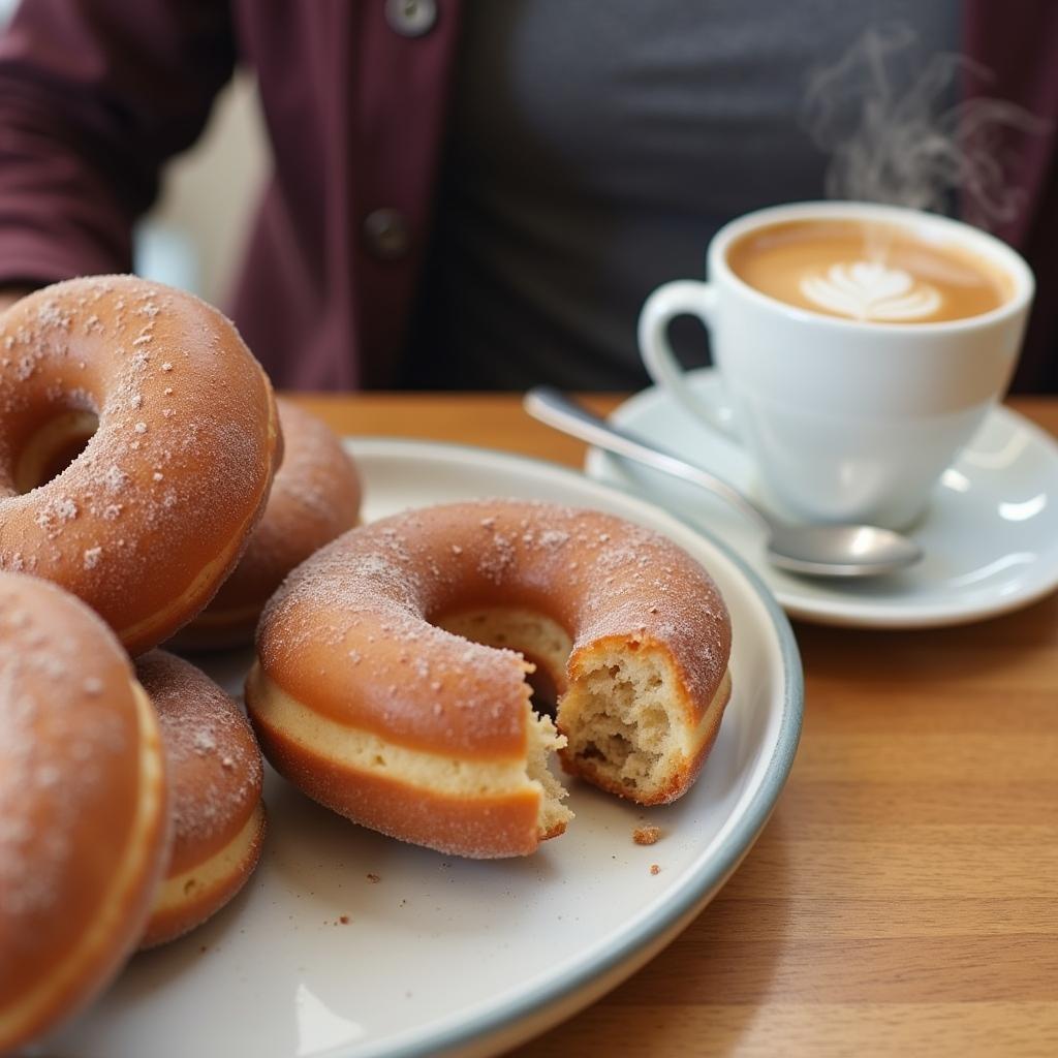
Camera-to-cappuccino range?
[A] 2170 millimeters
[B] 1059 millimeters
[C] 517 millimeters
C

How far is the cappuccino @ (867, 271) away from the metal spoon @ (781, 535)?
[A] 44 millimeters
[B] 79 millimeters
[C] 25 millimeters
[D] 14 millimeters
B

What distance separates the coffee cup rim @ (890, 216) from the white cup @ (842, 377)?
[A] 17 millimeters
[B] 36 millimeters
[C] 8 millimeters
[D] 79 millimeters
D

What's the camera's distance to the coffee cup rim @ (890, 216)?
[A] 291 millimeters
[B] 157 millimeters
[C] 539 millimeters
[D] 1000 millimeters
C

Work out how far the metal spoon is from the camera's viewpoint.
[A] 500 millimeters
[B] 2155 millimeters
[C] 1038 millimeters
[D] 241 millimeters
A

For this image, determine the depth of the donut @ (467, 699).
[A] 378 millimeters
[B] 264 millimeters
[C] 776 millimeters
[D] 541 millimeters
A

Need the closer of point (861, 11) and the white cup to the camera.
[A] point (861, 11)
[B] the white cup
B

Which one is closer up, point (190, 866) or point (648, 115)?
[A] point (190, 866)
[B] point (648, 115)
A

